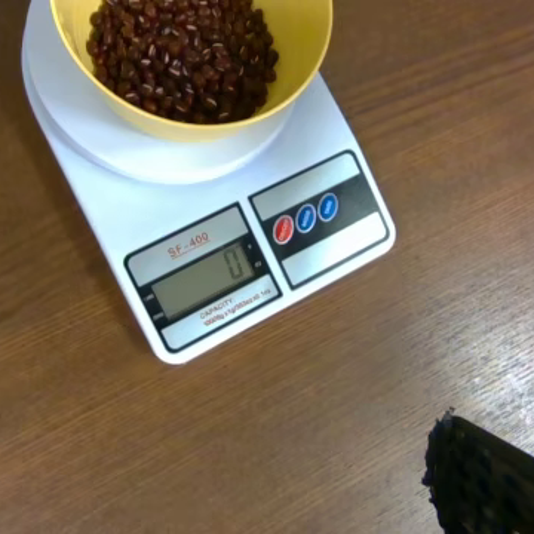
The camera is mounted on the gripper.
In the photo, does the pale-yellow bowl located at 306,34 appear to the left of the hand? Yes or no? No.
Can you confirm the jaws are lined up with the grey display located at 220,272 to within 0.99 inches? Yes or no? No.
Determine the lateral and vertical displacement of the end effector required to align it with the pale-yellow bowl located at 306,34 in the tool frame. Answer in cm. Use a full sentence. The sideways and vertical offset from the gripper's axis to the pale-yellow bowl located at 306,34 is 4.4 centimeters to the right and 7.1 centimeters up.
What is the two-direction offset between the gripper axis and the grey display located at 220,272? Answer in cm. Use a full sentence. To line the gripper up with the grey display located at 220,272 in its own frame, it should move 0.4 centimeters to the right and 4.1 centimeters down.
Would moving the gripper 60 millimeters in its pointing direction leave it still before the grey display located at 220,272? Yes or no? Yes.
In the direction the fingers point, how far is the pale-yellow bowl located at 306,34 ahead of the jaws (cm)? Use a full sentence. Ignoring sideways offset, the pale-yellow bowl located at 306,34 is ahead of the fingertips along the tool axis by 17.8 centimeters.
